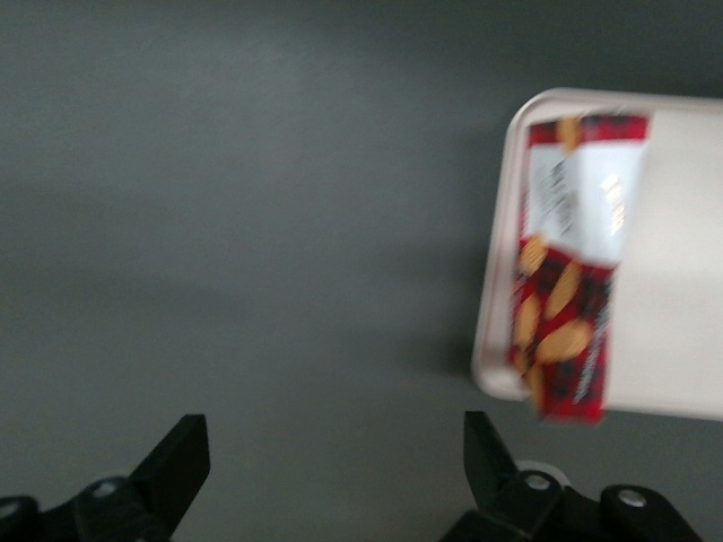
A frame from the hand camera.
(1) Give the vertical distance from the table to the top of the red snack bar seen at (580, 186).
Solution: 0.140 m
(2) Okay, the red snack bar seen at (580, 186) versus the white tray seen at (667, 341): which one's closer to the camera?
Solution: the red snack bar
